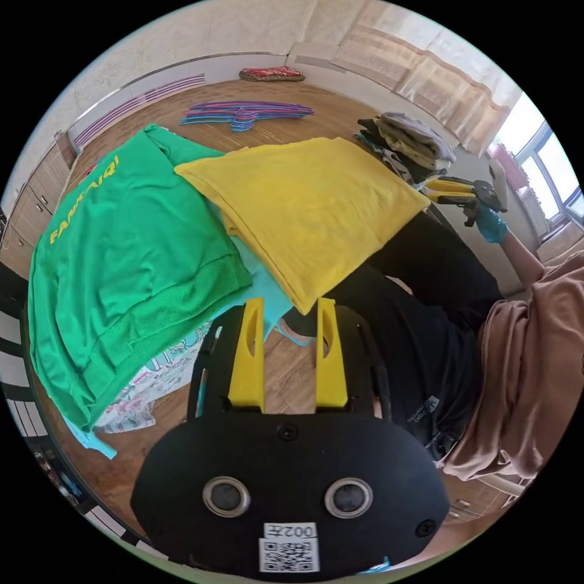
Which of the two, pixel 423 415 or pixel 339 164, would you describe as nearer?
pixel 423 415

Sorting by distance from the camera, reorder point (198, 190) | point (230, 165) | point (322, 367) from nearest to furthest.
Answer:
point (322, 367) < point (198, 190) < point (230, 165)

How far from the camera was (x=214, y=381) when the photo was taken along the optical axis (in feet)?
0.215

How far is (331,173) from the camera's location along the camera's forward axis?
12.30 inches

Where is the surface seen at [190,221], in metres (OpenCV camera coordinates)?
(-0.150, -0.107, 0.204)

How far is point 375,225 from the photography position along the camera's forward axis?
29.2 cm

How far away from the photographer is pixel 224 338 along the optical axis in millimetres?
85

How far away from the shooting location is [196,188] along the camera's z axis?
0.212 metres

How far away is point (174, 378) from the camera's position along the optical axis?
1.031ft

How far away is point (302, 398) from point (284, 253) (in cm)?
69.0

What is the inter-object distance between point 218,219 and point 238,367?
0.720 ft

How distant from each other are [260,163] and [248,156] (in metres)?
0.038

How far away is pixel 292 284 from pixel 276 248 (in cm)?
5.2

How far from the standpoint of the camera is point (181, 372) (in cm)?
31.2

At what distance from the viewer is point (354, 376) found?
0.068 metres

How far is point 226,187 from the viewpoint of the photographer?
0.221 metres

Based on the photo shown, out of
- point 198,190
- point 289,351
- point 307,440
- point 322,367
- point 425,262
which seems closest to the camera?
point 307,440

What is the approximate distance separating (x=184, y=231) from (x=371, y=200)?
1.180 ft

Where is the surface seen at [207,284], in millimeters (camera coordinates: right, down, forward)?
(-105, -15, 191)

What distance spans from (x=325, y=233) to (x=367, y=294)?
115 millimetres

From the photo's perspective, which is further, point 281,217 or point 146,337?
point 281,217

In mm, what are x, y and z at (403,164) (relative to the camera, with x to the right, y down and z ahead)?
(351, -431, 394)

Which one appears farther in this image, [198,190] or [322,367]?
[198,190]
